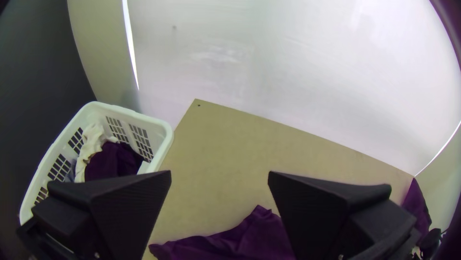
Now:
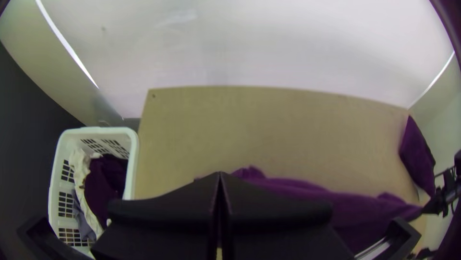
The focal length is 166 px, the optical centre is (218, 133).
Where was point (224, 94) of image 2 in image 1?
[263, 125]
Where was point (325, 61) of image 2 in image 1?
[349, 121]
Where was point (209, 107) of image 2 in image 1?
[248, 131]
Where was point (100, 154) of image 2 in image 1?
[118, 140]
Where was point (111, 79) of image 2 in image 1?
[155, 78]
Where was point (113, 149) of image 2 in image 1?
[134, 141]
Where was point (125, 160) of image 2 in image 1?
[141, 157]
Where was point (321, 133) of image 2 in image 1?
[338, 179]
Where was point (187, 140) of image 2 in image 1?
[222, 152]
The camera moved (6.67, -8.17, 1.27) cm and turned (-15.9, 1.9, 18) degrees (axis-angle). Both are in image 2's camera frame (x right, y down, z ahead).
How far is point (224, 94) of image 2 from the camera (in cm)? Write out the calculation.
In image 1: (263, 125)
Lens distortion: small
With the camera's turn undone = (263, 125) rotated by (15.9, -1.9, -18) degrees = (248, 64)
Disparity in y = 64 - 94 = -30 px
Pixels from centre = 64 - 133 = -69 px
Depth = (focal length * move down - pixels from centre * move ahead) / disparity = (166 * (-8.17) - (-69) * 1.27) / (-30) = (-1356.22 - (-87.63)) / (-30) = -1268.59 / (-30) = 42.3 cm
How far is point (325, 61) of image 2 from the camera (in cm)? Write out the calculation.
In image 1: (349, 121)
Lens distortion: too large to triangulate
Depth: about 44.2 cm
